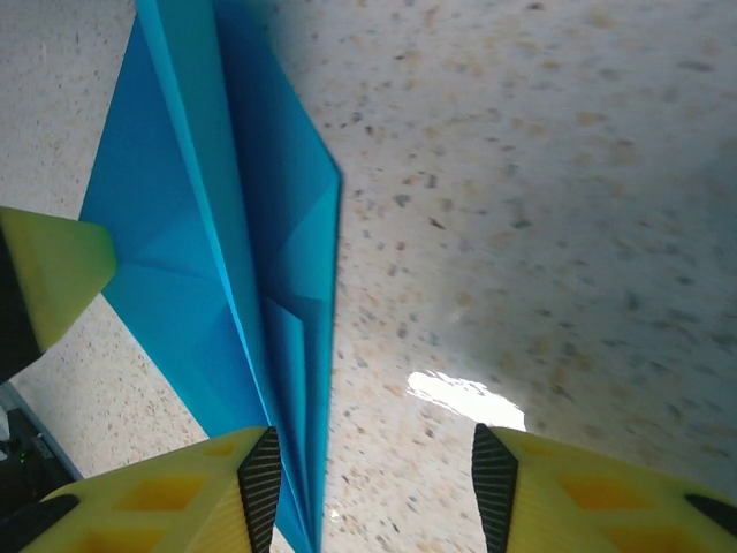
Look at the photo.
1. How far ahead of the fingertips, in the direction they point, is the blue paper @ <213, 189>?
2.3 inches
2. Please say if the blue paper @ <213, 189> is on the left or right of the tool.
left
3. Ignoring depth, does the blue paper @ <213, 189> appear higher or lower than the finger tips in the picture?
higher
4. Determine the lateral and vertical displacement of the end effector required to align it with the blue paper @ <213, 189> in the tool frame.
left 1.8 inches, up 1.5 inches
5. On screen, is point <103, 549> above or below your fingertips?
below
